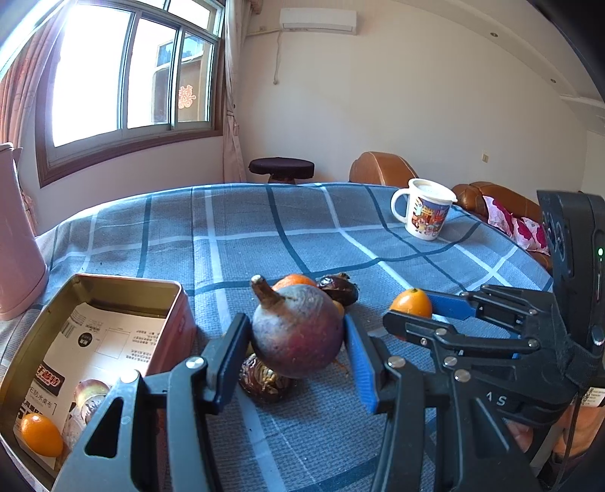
Determine whether the dark wrinkled fruit @ <343, 291> or the purple-brown round fruit @ <297, 321> is closer to the camera. Format: JSON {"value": "purple-brown round fruit"}
What's the actual width across the purple-brown round fruit @ <297, 321> (centimetres)? Format: JSON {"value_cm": 4.4}
